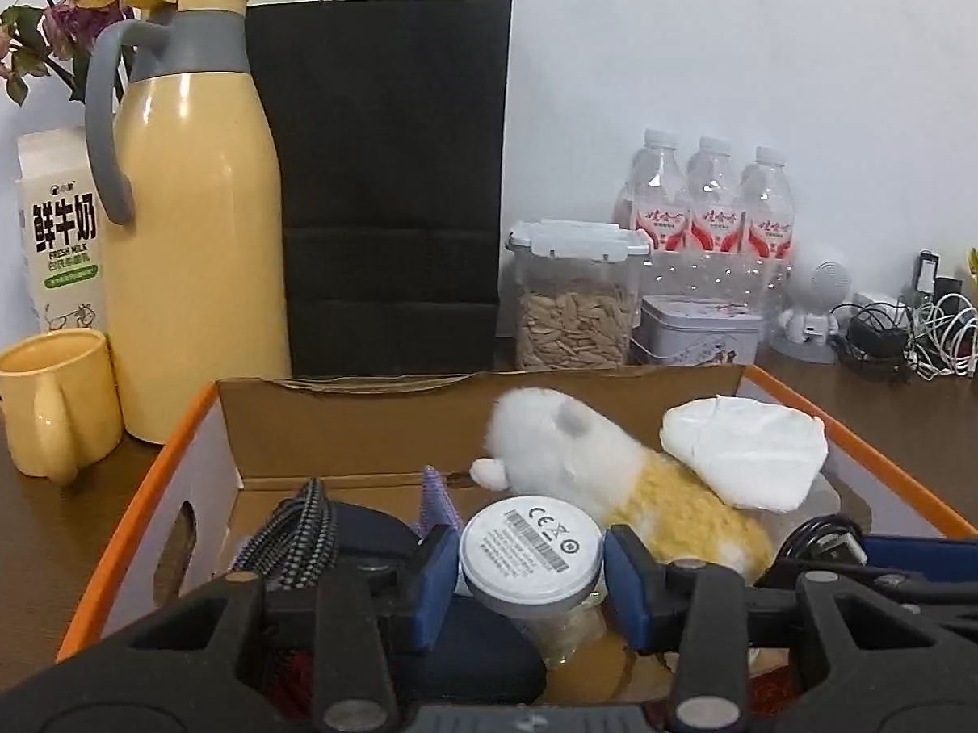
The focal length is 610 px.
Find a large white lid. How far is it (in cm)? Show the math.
Position in the image: (562, 239)
Endpoints: (509, 235), (649, 245)
Size in the image = sqrt((649 - 509)^2 + (245 - 235)^2) = 140 px
Real size ≈ 11.6 cm
Distance from the camera = focal length * real size / size in the image = 610 * 11.6 / 140 = 50.5 cm
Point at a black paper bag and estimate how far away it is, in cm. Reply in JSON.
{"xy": [383, 97], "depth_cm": 43.9}
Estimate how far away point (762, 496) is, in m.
0.22
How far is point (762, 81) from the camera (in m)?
0.57
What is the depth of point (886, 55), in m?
0.57
